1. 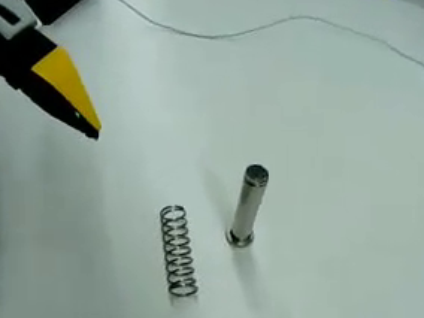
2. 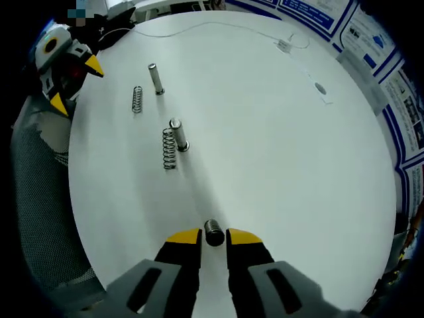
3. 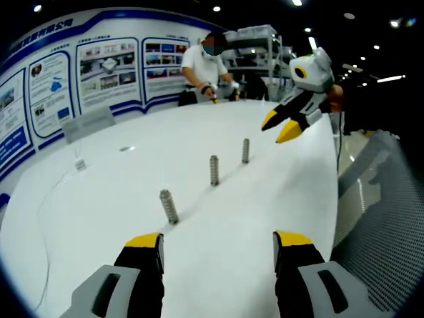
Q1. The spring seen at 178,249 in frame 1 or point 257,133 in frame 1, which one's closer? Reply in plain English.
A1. The spring seen at 178,249 in frame 1 is nearer the lens.

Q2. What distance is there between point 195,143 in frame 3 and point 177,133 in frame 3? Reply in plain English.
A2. It's about 5.3 in.

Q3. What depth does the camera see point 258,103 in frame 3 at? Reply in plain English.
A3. Depth: 54.2 in.

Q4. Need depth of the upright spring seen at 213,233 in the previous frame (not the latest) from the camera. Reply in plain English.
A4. Its depth is about 4.4 in.

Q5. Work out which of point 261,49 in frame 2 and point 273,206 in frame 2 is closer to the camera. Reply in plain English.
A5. Point 273,206 in frame 2, by the look of it.

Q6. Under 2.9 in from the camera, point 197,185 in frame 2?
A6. no

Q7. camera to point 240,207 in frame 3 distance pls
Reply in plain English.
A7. Looks like 9.1 in.

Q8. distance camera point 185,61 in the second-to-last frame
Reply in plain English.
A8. Its depth is about 8.9 in.

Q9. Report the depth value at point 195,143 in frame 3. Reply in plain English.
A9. It's roughly 18.8 in from the lens.

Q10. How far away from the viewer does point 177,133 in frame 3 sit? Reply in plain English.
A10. 22.6 in from the camera.

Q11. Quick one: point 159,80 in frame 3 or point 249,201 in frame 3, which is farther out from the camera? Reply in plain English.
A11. Farther: point 159,80 in frame 3

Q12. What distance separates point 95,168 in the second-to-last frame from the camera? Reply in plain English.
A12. It's roughly 6.2 in from the lens.

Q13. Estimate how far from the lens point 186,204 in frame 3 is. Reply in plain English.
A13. Its depth is about 9.5 in.

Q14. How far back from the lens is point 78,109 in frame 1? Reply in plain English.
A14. About 5.3 in from the camera.

